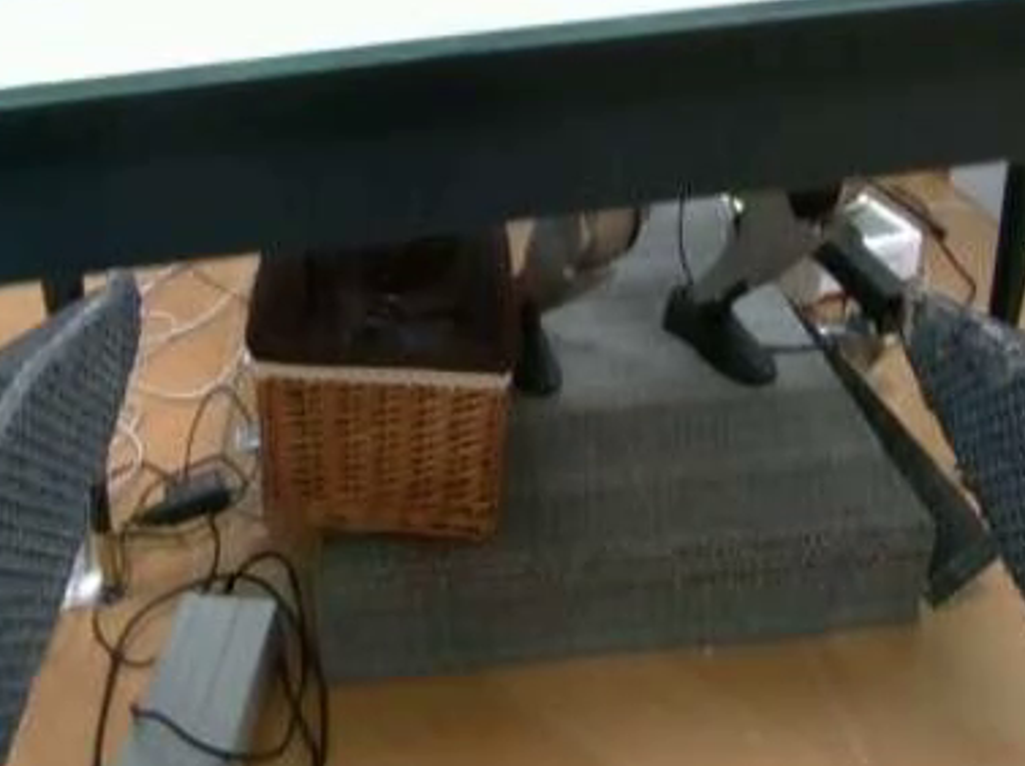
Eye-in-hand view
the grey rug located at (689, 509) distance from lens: 114.0 centimetres
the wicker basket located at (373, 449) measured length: 29.6 centimetres
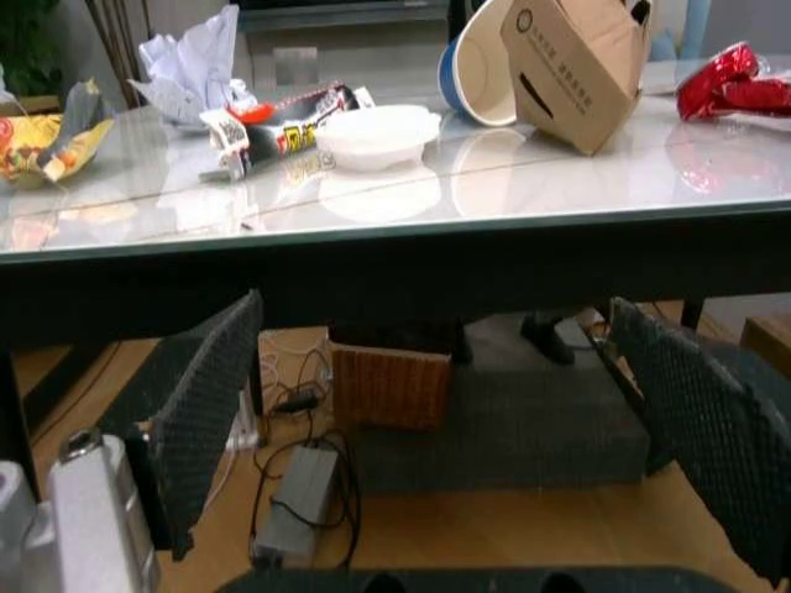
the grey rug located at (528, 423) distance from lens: 110.1 centimetres
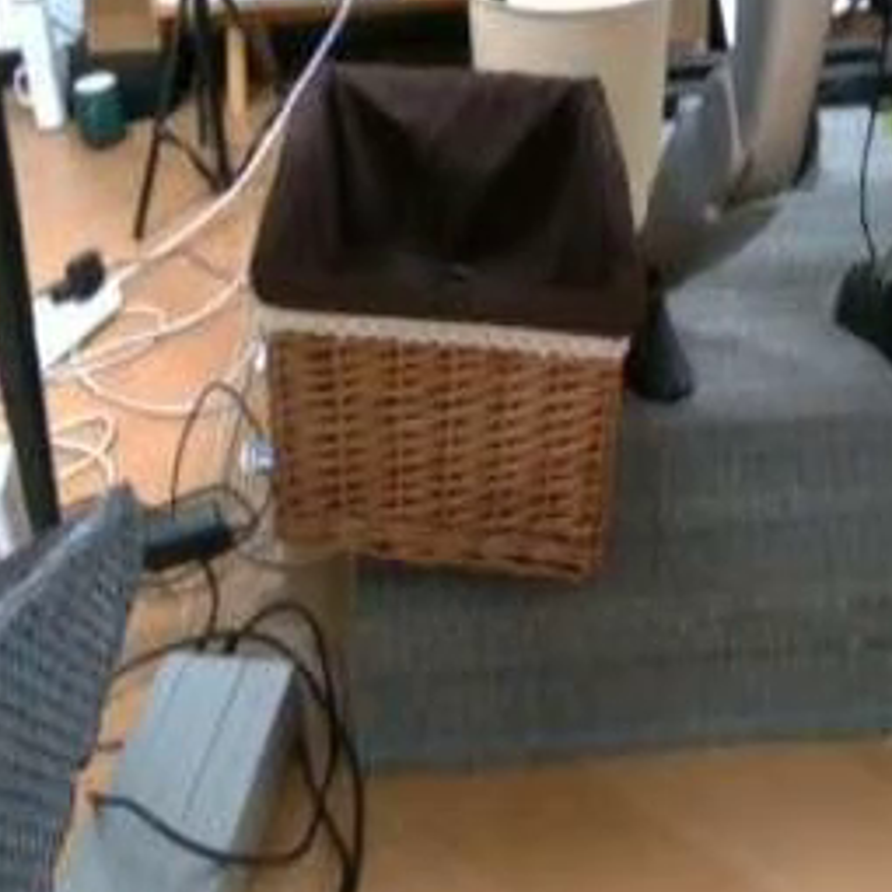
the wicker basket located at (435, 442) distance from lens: 98.1 centimetres
